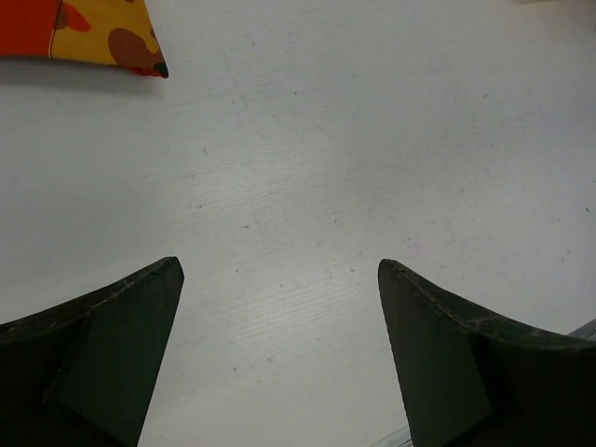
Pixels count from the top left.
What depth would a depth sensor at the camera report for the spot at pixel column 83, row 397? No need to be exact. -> roughly 8 centimeters
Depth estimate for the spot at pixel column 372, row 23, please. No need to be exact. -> roughly 41 centimeters
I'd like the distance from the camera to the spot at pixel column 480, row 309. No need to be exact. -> roughly 9 centimeters
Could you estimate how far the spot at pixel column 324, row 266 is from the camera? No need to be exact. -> roughly 38 centimeters
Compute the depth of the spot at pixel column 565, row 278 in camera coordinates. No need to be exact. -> roughly 50 centimeters
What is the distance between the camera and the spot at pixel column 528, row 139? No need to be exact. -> roughly 48 centimeters
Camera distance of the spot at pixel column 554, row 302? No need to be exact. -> roughly 49 centimeters
